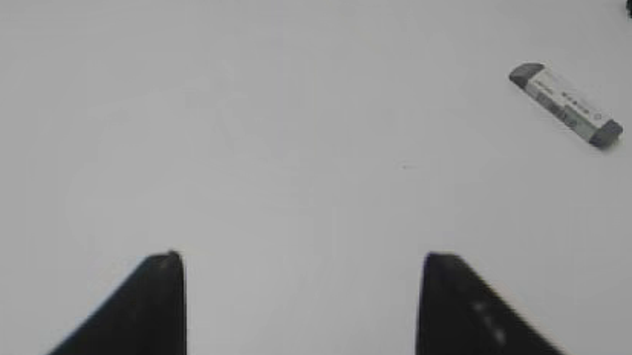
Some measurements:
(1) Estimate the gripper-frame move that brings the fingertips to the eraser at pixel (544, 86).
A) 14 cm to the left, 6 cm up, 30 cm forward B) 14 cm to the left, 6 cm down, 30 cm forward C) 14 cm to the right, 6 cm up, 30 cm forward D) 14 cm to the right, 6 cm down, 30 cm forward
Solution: D
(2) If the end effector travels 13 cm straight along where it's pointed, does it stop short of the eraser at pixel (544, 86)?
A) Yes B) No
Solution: A
